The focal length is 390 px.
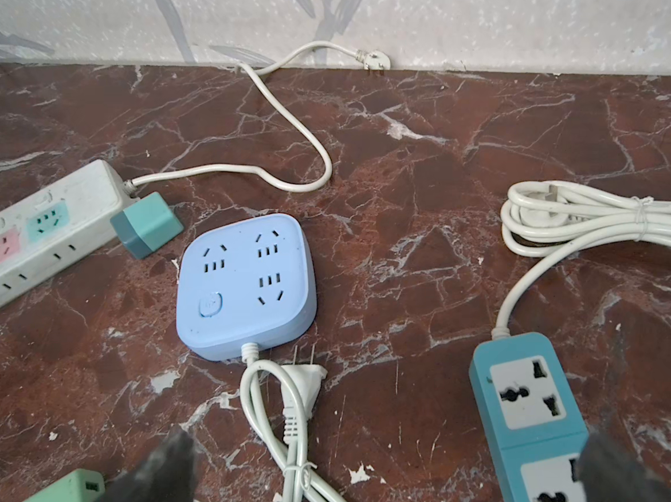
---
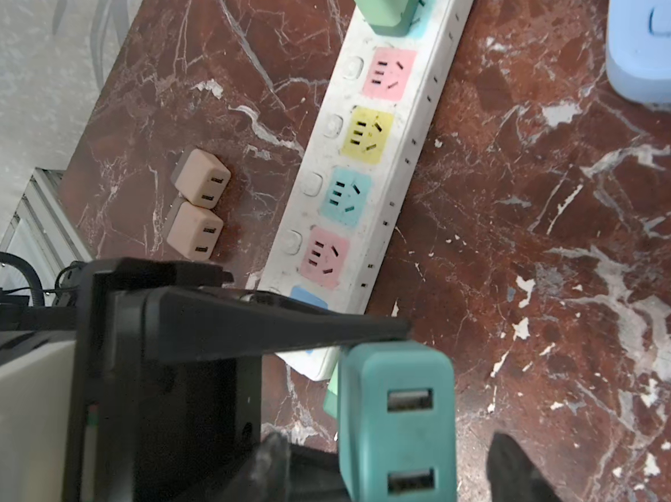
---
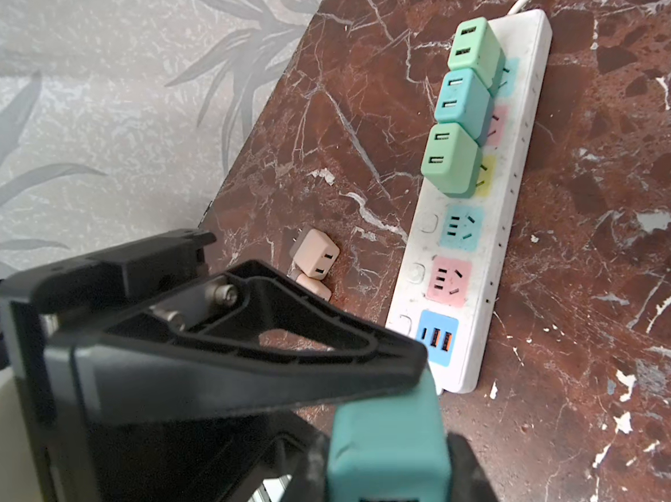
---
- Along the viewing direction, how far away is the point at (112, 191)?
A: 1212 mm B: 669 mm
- B
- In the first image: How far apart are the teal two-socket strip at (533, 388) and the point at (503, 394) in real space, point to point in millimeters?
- 17 mm
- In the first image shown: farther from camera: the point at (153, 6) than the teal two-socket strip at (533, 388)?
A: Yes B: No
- A
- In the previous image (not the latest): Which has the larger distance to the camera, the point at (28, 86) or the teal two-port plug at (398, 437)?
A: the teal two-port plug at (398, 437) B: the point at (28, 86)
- B
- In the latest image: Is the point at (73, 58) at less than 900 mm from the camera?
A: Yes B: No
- A
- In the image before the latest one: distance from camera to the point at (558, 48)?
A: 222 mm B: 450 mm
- A
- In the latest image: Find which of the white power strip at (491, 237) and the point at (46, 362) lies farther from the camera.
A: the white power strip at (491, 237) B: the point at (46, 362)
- A
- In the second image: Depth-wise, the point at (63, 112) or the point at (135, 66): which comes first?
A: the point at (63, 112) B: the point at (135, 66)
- B
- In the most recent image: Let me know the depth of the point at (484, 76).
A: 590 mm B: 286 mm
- B
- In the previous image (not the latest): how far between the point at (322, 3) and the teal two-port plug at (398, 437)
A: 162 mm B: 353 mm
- B
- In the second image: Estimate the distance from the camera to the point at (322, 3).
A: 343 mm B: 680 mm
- A
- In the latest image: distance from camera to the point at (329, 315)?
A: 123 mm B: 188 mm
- A
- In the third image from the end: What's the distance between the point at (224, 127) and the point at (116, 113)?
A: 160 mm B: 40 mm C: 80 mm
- A
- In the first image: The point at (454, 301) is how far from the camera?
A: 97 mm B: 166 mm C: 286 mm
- C
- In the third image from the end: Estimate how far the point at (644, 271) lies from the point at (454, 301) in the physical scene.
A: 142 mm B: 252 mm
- A
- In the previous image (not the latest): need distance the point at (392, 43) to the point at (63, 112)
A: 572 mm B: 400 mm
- A
